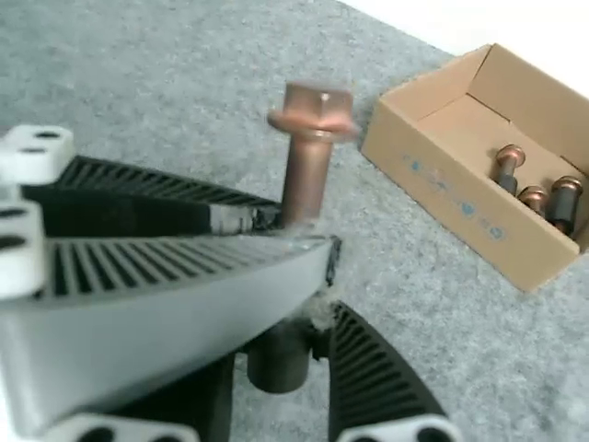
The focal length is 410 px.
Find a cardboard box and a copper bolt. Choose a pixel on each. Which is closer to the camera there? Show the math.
Cardboard box: at (543, 117), depth ≈ 34.7 cm
Copper bolt: at (535, 197), depth ≈ 29.6 cm
Comparison: 29.6 < 34.7
Closer to the camera: copper bolt
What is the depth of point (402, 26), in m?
0.45
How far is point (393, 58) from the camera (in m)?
0.41
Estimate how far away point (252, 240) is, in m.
0.09
